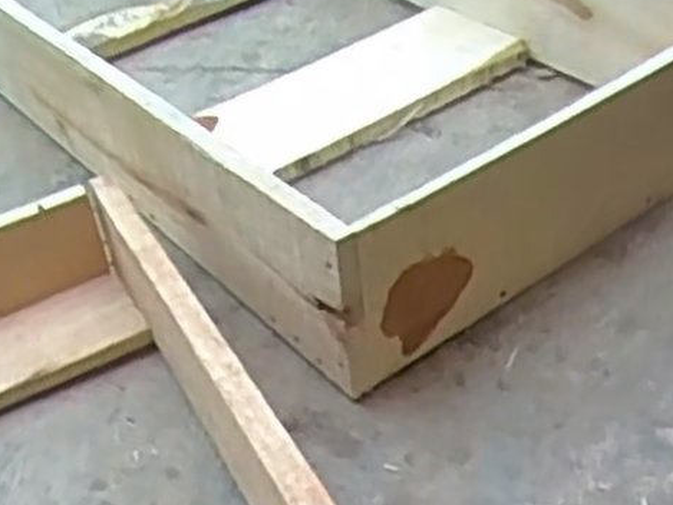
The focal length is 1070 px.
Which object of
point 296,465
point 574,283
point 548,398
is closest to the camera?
point 296,465

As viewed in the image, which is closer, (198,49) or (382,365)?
(382,365)

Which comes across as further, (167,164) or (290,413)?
(167,164)

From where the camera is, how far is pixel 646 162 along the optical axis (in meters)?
0.89

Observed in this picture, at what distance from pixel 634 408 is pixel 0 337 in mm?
492

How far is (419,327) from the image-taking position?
794 mm

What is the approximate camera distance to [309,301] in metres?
0.78

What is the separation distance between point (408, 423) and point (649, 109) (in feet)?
1.04

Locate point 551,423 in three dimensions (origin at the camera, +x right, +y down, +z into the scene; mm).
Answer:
(154, 122, 764)

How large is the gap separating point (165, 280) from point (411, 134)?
38.0 centimetres

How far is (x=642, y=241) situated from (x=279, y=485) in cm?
42.3

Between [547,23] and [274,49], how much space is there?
330mm

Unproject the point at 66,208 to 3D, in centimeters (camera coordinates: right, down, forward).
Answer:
(-21.7, -3.6, 87.2)

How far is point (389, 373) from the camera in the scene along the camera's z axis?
804mm

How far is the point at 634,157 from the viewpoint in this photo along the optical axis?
2.861 feet

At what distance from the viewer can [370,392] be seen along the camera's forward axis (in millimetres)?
801

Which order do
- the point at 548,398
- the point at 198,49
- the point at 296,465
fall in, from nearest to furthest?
the point at 296,465 < the point at 548,398 < the point at 198,49

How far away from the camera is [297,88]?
3.713 ft

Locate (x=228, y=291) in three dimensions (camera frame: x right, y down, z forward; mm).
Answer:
(-89, 32, 899)

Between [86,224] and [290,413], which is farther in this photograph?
[86,224]

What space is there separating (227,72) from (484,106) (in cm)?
31.2

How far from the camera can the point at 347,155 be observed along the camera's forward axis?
1036mm

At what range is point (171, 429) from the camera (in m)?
0.80
